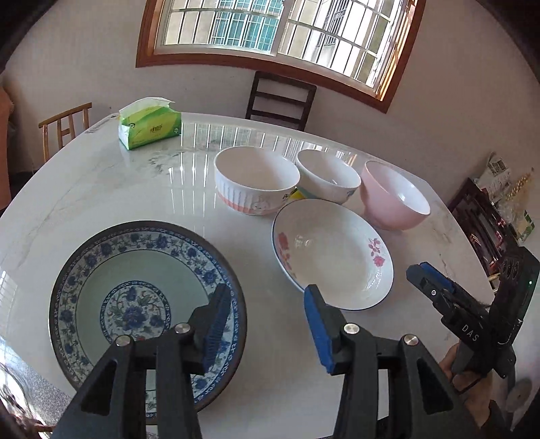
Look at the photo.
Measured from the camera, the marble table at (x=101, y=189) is 25 cm away.
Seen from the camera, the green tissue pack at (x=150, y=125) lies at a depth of 34 cm.
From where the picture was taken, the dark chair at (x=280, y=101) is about 98 cm away.
